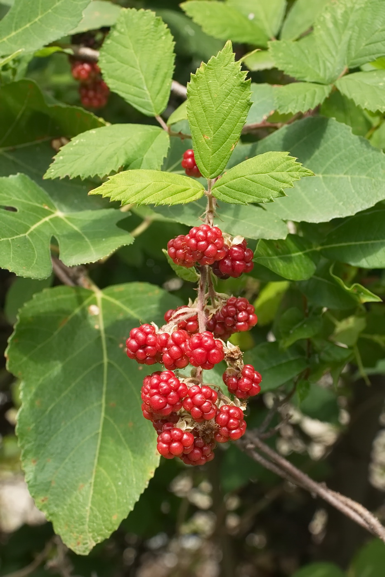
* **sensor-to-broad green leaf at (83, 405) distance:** 328mm
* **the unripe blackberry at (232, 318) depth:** 266mm
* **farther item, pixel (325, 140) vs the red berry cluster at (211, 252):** pixel (325, 140)
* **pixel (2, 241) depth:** 279mm
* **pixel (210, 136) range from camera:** 267mm
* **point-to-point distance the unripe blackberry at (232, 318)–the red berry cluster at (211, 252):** 25mm
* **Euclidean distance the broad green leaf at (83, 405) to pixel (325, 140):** 138mm
